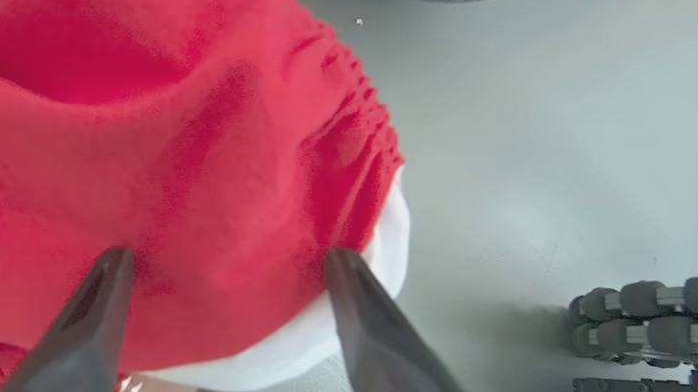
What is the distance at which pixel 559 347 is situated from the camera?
418mm

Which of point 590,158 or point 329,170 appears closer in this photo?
point 329,170

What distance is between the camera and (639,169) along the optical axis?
0.518 meters

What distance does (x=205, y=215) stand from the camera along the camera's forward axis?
9.7 centimetres

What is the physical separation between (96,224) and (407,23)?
356 millimetres

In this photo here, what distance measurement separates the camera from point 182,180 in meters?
0.097

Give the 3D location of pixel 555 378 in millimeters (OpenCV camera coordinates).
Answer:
(160, 144, 408)

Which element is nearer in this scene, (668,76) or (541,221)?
(541,221)

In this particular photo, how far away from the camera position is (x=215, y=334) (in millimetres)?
105

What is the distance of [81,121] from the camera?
9.0 centimetres

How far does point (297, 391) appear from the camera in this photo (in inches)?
12.05

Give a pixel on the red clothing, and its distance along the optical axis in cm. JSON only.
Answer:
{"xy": [21, 127], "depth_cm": 8.8}

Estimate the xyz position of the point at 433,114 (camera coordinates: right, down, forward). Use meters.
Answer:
(0.063, -0.063, 0.402)

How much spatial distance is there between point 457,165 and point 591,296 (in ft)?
0.423

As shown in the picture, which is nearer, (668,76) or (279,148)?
(279,148)

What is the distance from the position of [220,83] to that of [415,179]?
29.4cm

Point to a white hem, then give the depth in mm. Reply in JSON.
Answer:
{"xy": [261, 351], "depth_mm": 109}

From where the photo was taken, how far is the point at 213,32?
9.7cm
